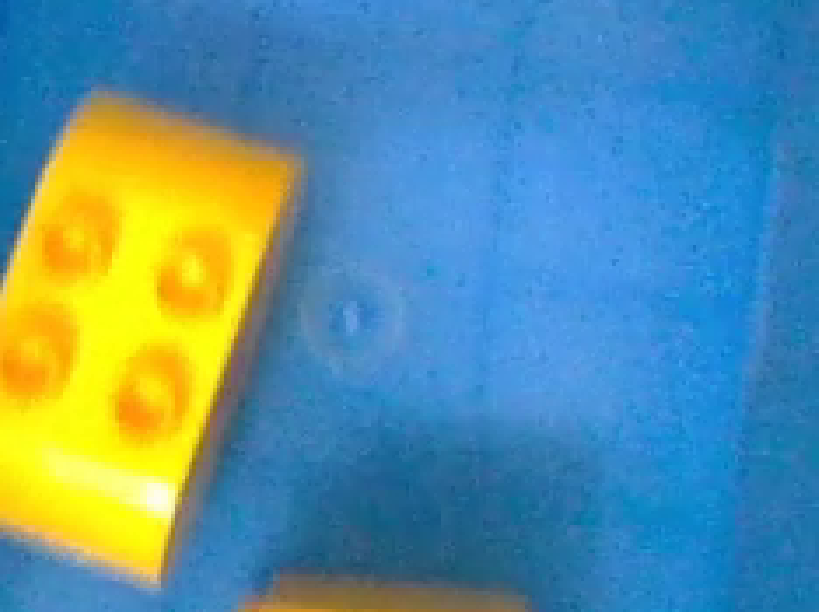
| the yellow lego at (127,309) overall length | 6.0 cm |
| the yellow lego at (127,309)_width | 3.3 cm |
| the yellow lego at (127,309) depth value | 18.0 cm |
